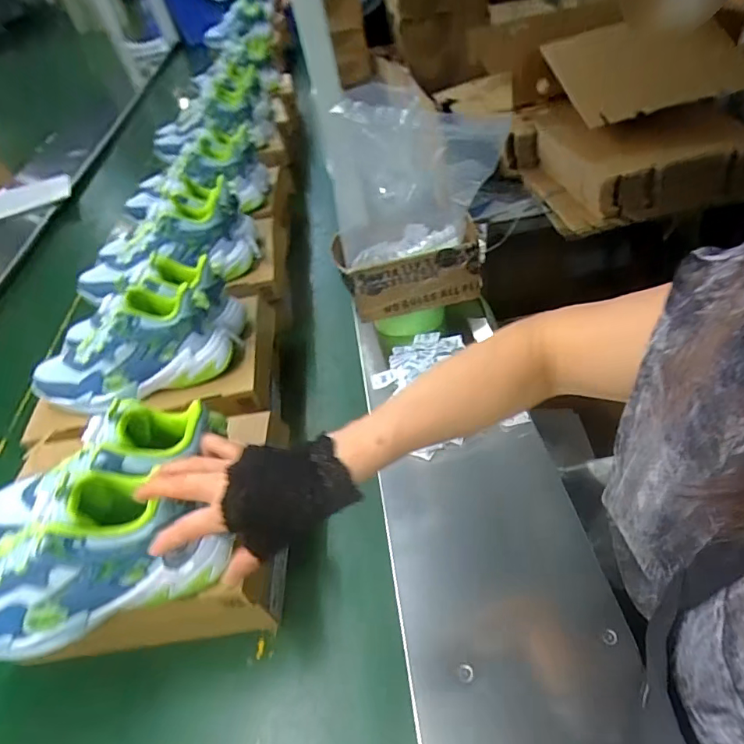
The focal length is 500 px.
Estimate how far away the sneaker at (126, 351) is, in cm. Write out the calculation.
Opposite edges: (32, 375), (246, 314)
Physical size across the line of sight ~ 30.8 cm
Size in pixels = sqrt((246 - 32)**2 + (375 - 314)**2) = 223 px
Distance from the camera = focal length * physical size / size in pixels = 500 * 30.8 / 223 = 69.1 cm
